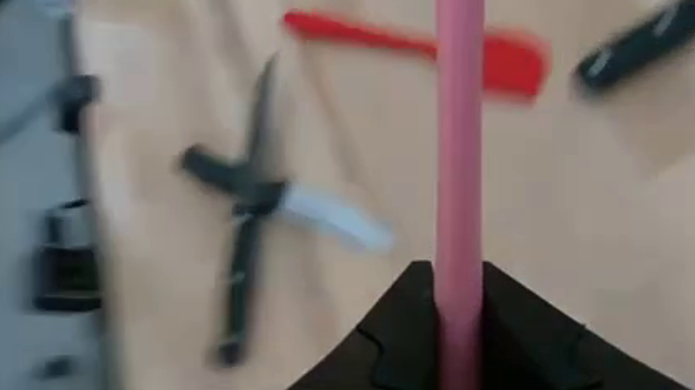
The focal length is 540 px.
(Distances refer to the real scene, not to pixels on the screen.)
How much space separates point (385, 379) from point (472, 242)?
1.02 inches

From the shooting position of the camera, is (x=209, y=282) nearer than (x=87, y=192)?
Yes

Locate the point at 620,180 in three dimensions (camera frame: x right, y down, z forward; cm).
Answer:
(13.9, -0.7, 26.2)

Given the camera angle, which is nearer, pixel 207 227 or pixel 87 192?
pixel 207 227

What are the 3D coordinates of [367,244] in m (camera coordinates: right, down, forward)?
(0.013, 0.030, 0.327)

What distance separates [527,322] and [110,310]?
41.9 centimetres

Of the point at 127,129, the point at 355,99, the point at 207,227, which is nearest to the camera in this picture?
the point at 355,99

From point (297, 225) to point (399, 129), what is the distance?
0.09 m

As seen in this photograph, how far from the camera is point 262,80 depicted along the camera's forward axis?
412 millimetres

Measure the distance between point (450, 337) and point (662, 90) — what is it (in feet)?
0.80

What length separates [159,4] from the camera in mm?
512

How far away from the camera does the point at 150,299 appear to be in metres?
0.41

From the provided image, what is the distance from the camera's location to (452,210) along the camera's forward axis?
0.251ft

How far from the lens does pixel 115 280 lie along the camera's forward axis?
1.439 ft

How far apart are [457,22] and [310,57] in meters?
0.33

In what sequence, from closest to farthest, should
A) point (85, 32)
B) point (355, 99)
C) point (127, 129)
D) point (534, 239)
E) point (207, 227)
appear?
point (534, 239) → point (355, 99) → point (207, 227) → point (127, 129) → point (85, 32)

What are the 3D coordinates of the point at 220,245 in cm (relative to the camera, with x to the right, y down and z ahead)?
(-8.9, 3.6, 39.1)

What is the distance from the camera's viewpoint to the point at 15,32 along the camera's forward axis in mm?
2536

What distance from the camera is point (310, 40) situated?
39.9 cm

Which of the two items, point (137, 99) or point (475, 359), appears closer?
point (475, 359)

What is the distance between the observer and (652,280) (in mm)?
243

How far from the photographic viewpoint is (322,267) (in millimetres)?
341

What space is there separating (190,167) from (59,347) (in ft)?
5.50
